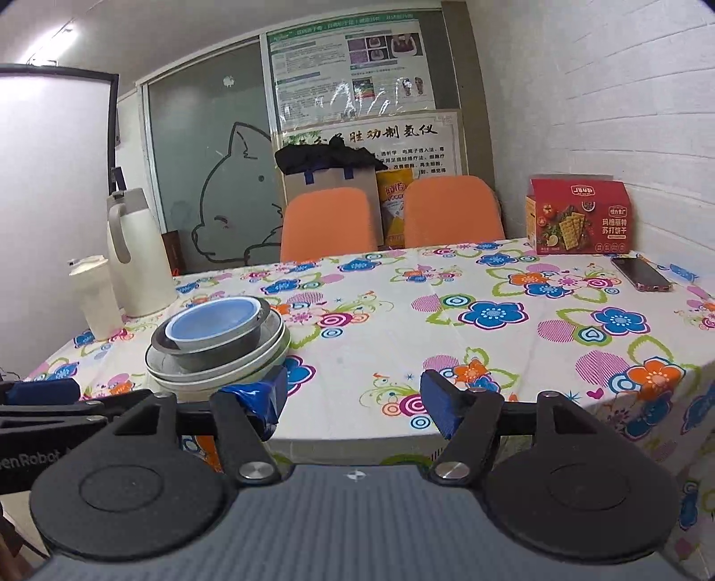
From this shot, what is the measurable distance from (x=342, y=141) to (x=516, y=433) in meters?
1.584

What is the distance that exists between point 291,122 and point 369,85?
43.4 centimetres

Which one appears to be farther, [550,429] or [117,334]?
[117,334]

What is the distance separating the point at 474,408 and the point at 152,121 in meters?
2.263

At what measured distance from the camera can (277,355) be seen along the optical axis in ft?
1.118

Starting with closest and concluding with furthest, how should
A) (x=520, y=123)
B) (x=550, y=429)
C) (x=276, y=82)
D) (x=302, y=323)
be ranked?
(x=550, y=429) → (x=302, y=323) → (x=520, y=123) → (x=276, y=82)

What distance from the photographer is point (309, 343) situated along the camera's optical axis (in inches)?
15.64

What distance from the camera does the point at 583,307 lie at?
0.371 metres

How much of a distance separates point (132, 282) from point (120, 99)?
1.977m

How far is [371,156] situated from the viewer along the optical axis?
1399 mm

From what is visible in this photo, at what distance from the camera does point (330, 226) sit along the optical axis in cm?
118.2

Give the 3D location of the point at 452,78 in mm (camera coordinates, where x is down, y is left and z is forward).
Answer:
(-1042, -452, 1335)

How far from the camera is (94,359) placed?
40.3 centimetres

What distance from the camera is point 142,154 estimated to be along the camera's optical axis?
64.89 inches

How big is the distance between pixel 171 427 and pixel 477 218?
1.210 m

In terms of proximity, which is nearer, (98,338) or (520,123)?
(98,338)

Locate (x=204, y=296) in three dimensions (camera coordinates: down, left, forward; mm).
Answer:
(6, 319, 639)

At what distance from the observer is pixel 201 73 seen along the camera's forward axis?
1.446 metres

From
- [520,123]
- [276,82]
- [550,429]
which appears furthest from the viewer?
[276,82]

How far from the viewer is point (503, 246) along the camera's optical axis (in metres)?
0.693

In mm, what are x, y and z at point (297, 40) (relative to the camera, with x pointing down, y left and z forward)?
(-1288, 314, 1321)

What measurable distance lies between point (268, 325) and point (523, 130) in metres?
1.167

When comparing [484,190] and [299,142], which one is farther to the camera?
[299,142]
